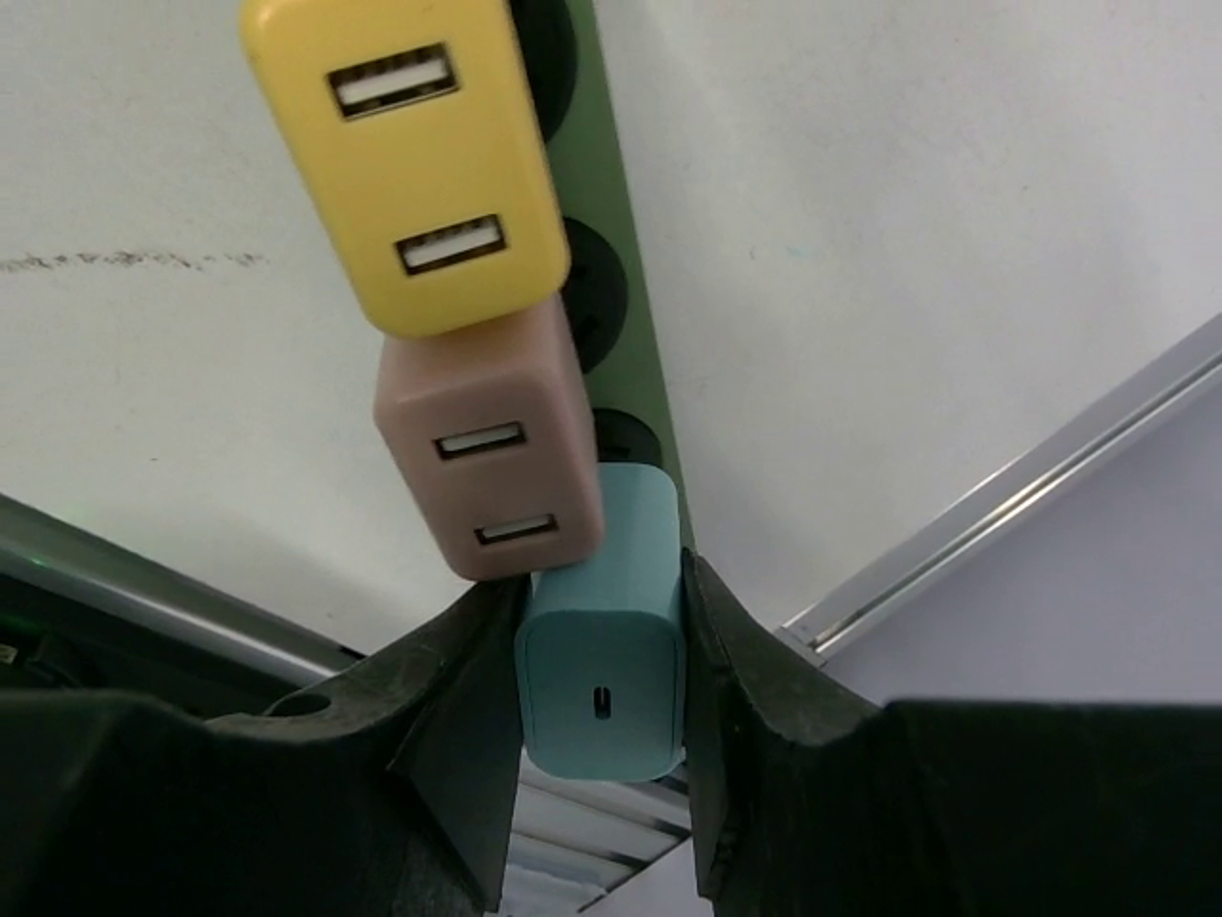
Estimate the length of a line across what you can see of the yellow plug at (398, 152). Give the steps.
Physical size ≈ 2.5 cm
Edge pixels: (304, 176), (532, 120)
Size in pixels = √((532 - 304)² + (176 - 120)²) = 235 px
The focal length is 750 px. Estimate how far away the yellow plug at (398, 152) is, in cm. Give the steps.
Depth = focal length × physical size / size in pixels = 750 × 2.5 / 235 = 8.0 cm
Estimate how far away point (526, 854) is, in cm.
6.6
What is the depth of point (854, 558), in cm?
28.1
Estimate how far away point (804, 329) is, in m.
0.208
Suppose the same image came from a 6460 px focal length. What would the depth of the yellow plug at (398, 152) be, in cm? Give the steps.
Depth = focal length × physical size / size in pixels = 6460 × 2.5 / 235 = 68.7 cm
